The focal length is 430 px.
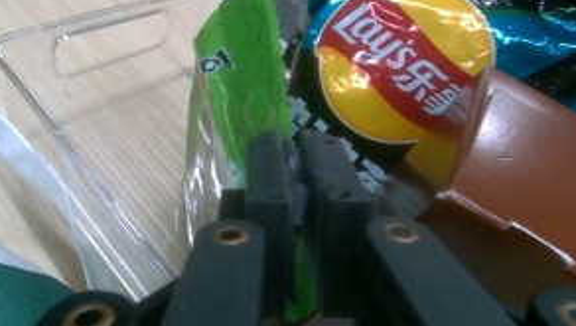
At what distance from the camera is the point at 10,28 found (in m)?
0.31

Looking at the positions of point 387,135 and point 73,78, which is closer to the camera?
point 387,135

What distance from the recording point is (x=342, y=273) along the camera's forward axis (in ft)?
0.26

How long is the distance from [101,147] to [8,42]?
0.09 meters

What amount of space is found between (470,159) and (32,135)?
0.27 metres

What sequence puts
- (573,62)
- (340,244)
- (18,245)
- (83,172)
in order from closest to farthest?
(340,244) < (573,62) < (83,172) < (18,245)

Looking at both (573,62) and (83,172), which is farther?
(83,172)

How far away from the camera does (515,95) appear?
0.09m

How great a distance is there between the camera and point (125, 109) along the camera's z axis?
301 mm

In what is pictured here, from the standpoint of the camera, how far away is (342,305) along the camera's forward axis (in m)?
0.08

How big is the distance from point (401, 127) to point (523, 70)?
4.0 cm

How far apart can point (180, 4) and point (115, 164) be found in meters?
0.12

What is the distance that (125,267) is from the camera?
0.23m

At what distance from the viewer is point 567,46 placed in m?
0.13

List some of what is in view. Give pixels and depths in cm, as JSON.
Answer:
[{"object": "green seaweed packet", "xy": [239, 97], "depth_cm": 13.4}]

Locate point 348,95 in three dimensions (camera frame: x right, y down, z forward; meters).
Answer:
(0.021, -0.024, 0.151)

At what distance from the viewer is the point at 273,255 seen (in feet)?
0.26

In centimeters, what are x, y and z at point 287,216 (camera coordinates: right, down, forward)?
(0.0, 0.9, 7.8)
